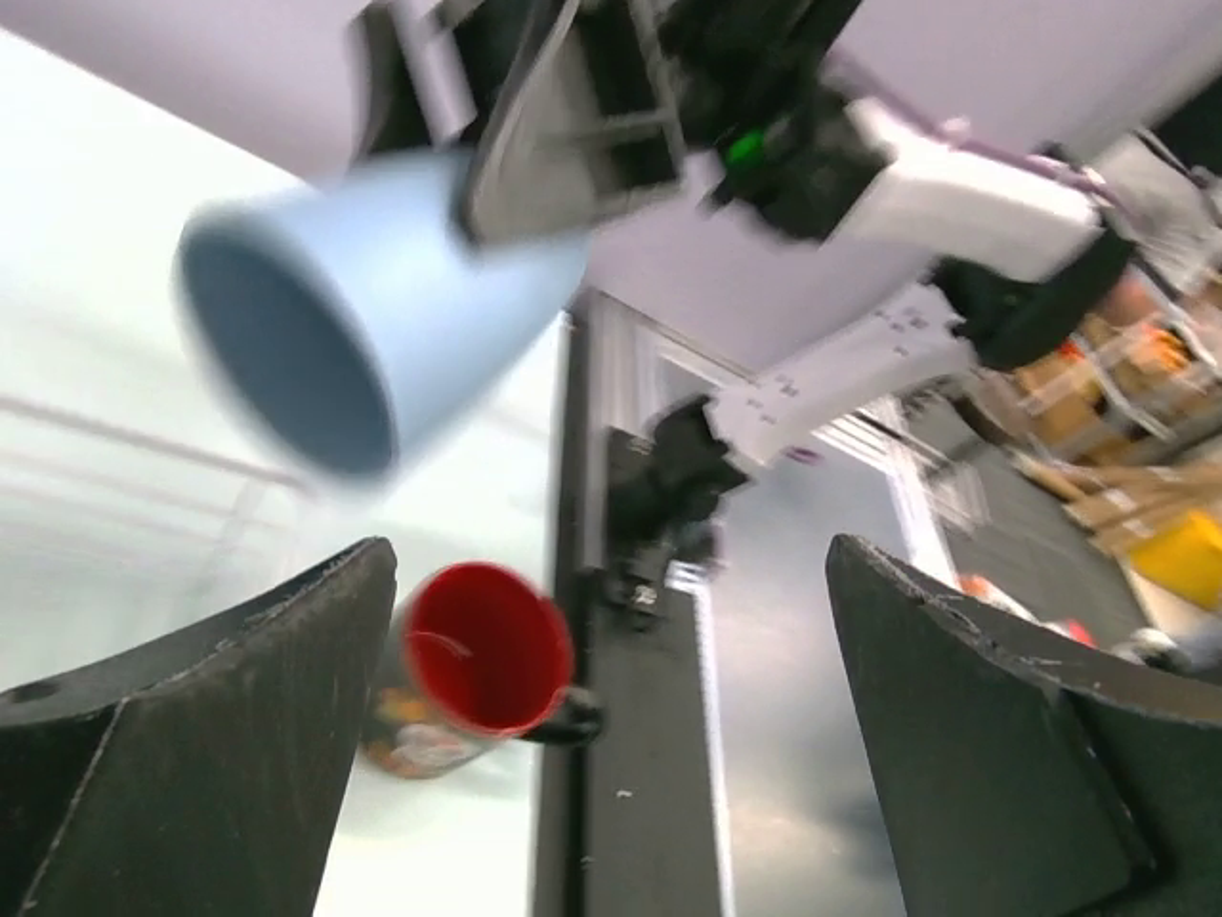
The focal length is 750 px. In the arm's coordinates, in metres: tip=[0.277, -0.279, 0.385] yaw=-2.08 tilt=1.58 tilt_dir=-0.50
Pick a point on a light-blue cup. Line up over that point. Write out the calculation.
Light-blue cup: pixel (350, 314)
Where the gripper would land: (239, 882)
Gap right in the image ≈ -0.060 m (as if seen from straight overhead; perspective puts the point's pixel right of the landing spot)
Gap up in the image ≈ 0.049 m
Image right, in the arm's axes = (cos(yaw), sin(yaw)) = (cos(-2.08), sin(-2.08)) = (-0.487, -0.873)
Image up, in the arm's axes = (-sin(yaw), cos(yaw)) = (0.873, -0.487)
Move = gap right × image right + gap up × image up = -0.060 × (-0.487, -0.873) + 0.049 × (0.873, -0.487) = (0.072, 0.029) m
Target = tip + move = (0.277, -0.279) + (0.072, 0.029) = (0.349, -0.250) m
Length of the move = √(0.072² + 0.029²) = 0.078 m
Lined up to begin with (within 0.02 m)? 0.078 ≥ 0.02, so no
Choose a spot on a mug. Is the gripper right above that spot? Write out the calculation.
Mug: pixel (472, 677)
Where the gripper would land: (239, 882)
Gap right in the image ≈ 0.107 m
Gap up in the image ≈ 0.133 m
Image right, in the arm's axes = (cos(yaw), sin(yaw)) = (cos(-2.08), sin(-2.08)) = (-0.487, -0.873)
Image up, in the arm's axes = (-sin(yaw), cos(yaw)) = (0.873, -0.487)
Move = gap right × image right + gap up × image up = 0.107 × (-0.487, -0.873) + 0.133 × (0.873, -0.487) = (0.064, -0.158) m
Target = tip + move = (0.277, -0.279) + (0.064, -0.158) = (0.341, -0.437) m
Length of the move = √(0.064² + (-0.158)²) = 0.170 m
Lined up (within 0.02 m)? 0.170 ≥ 0.02, so no
